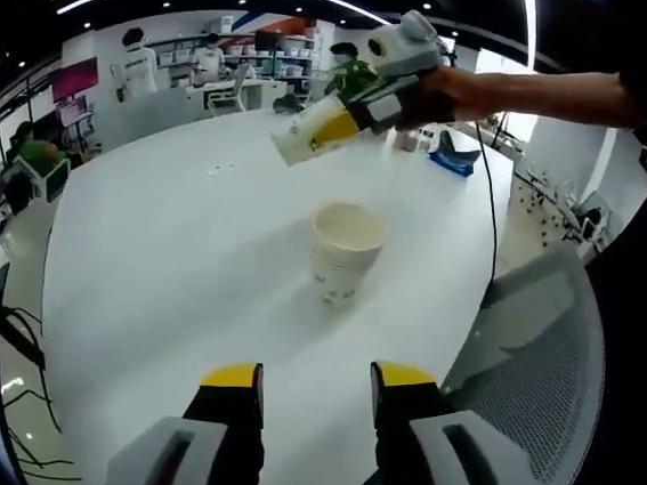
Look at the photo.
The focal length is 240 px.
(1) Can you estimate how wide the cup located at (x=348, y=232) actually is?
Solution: 6.3 cm.
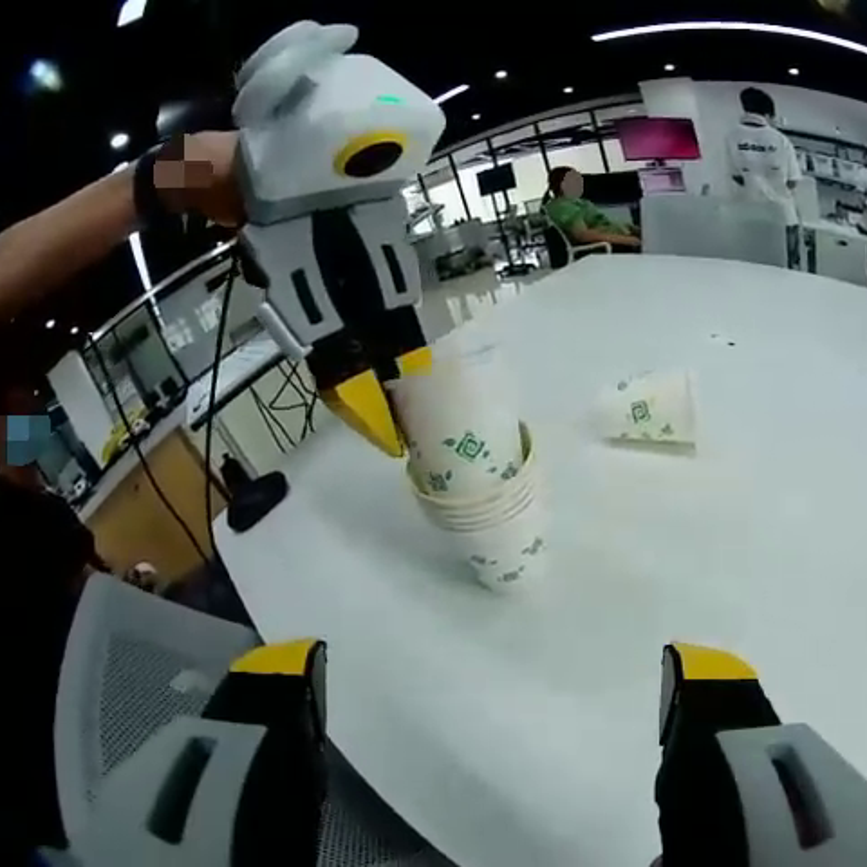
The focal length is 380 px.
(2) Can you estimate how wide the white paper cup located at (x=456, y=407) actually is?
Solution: 5.9 cm.
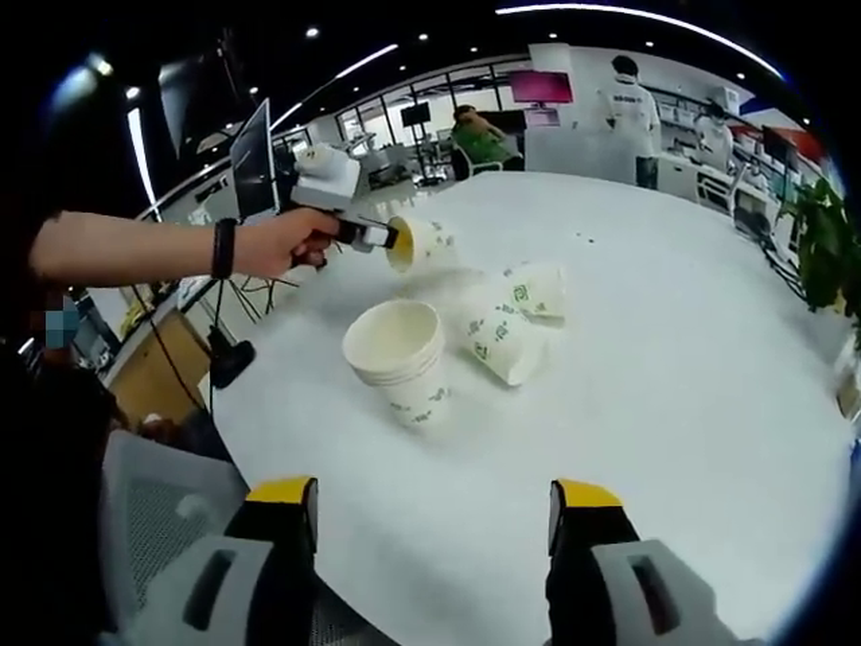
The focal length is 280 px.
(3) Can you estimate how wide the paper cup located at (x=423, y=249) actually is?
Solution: 8.0 cm.
